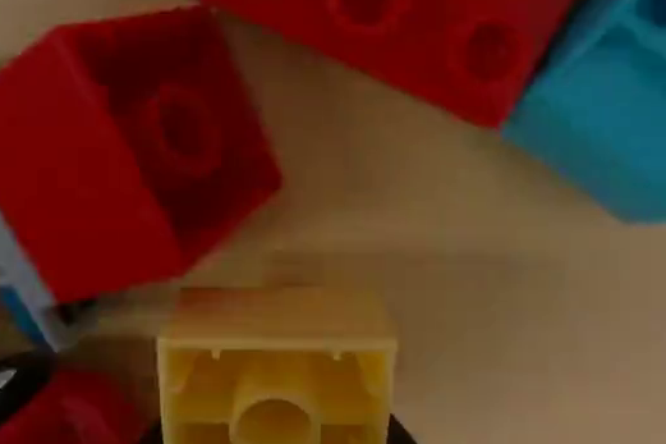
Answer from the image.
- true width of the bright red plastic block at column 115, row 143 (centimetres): 4.3
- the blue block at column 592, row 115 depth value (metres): 0.067
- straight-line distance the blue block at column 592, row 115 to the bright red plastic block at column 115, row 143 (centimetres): 6.4
